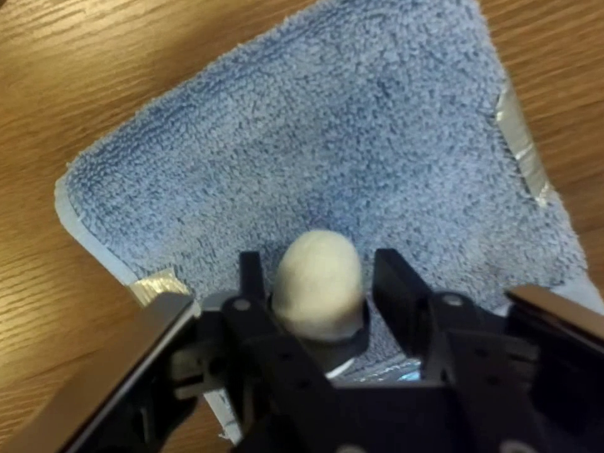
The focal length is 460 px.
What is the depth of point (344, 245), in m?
0.159
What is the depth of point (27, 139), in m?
0.202
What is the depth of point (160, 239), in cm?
19.0
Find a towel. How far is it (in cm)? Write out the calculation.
Position in the image: (245, 169)
Edge pixels: (76, 157), (536, 157)
Size in the image = 536 - 76 = 460 px
True size: about 17.6 cm
Depth = focal length * true size / size in the image = 460 * 17.6 / 460 = 17.6 cm
